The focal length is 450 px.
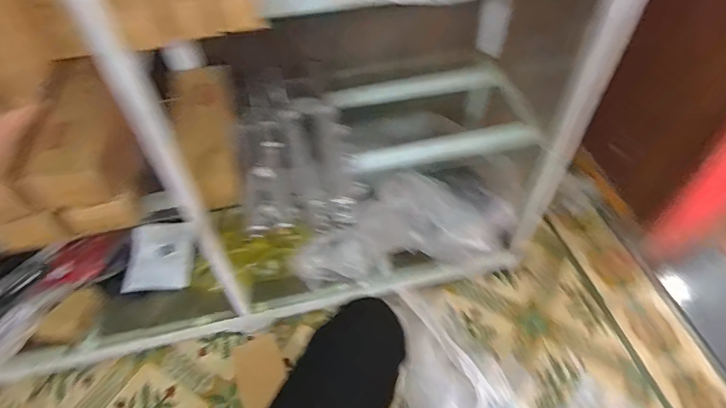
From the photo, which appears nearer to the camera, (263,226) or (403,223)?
(263,226)

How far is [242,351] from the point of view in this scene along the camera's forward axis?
1125 millimetres

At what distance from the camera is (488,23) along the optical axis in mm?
1034

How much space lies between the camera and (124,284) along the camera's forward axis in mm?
1102

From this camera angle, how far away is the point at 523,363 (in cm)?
110.1

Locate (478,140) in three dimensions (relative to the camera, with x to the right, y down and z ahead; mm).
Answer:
(239, -131, 913)

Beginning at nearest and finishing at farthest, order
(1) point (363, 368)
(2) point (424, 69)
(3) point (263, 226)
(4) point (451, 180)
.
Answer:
(1) point (363, 368), (3) point (263, 226), (4) point (451, 180), (2) point (424, 69)

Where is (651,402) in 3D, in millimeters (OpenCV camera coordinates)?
(680, 468, 1039)

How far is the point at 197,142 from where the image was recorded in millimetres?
1010

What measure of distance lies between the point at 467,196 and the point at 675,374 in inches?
26.88

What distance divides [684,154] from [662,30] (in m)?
0.302

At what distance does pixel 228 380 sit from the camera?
1091 mm

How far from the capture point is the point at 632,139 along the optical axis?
117.6 centimetres

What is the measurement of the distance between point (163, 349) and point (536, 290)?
972mm

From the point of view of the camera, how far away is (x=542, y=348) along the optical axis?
1.115 meters

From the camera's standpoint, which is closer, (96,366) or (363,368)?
(363,368)

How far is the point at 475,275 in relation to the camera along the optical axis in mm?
1204

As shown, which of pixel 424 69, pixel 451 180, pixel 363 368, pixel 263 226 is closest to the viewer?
pixel 363 368

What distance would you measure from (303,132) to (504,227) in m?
0.537

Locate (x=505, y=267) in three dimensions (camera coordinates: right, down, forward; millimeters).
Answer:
(387, 173, 1206)

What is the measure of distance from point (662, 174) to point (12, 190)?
1.381 meters

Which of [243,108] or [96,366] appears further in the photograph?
[96,366]

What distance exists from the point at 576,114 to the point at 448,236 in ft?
1.296
